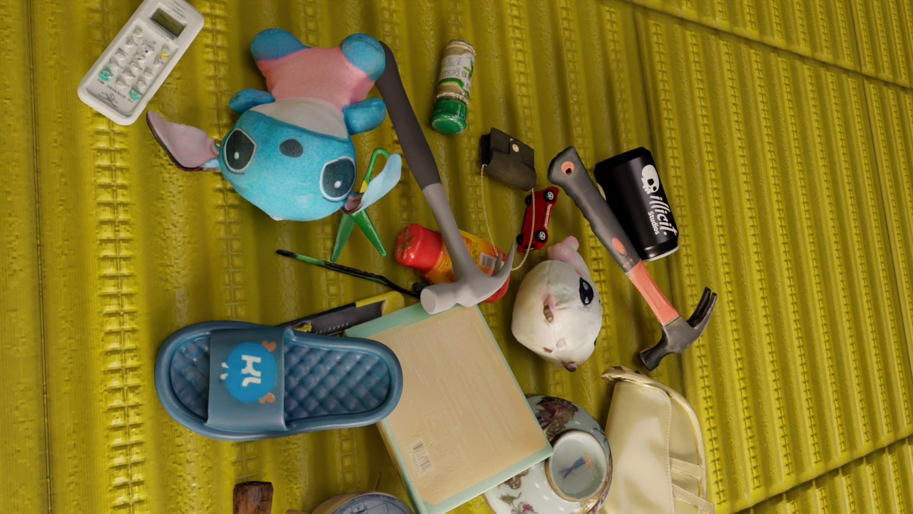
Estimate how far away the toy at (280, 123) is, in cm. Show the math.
Opposite edges: (146, 115), (386, 115)
Physical span: about 22.4 cm
Span in pixels = 386 - 146 = 240 px
Focal length: about 650 px
Depth = focal length * physical span / span in pixels = 650 * 22.4 / 240 = 60.7 cm
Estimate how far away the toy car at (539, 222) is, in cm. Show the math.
Opposite edges: (546, 188), (532, 250)
Physical span: about 8.0 cm
Span in pixels = sqrt((546 - 532)^2 + (250 - 188)^2) = 64 px
Depth = focal length * physical span / span in pixels = 650 * 8.0 / 64 = 81.2 cm
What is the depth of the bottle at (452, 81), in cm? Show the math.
Opposite edges: (461, 39), (446, 134)
Physical span: about 11.3 cm
Span in pixels = sqrt((461 - 446)^2 + (134 - 39)^2) = 96 px
Depth = focal length * physical span / span in pixels = 650 * 11.3 / 96 = 76.5 cm
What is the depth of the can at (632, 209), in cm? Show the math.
Opposite edges: (619, 154), (658, 258)
Physical span: about 15.3 cm
Span in pixels = sqrt((658 - 619)^2 + (258 - 154)^2) = 111 px
Depth = focal length * physical span / span in pixels = 650 * 15.3 / 111 = 89.6 cm
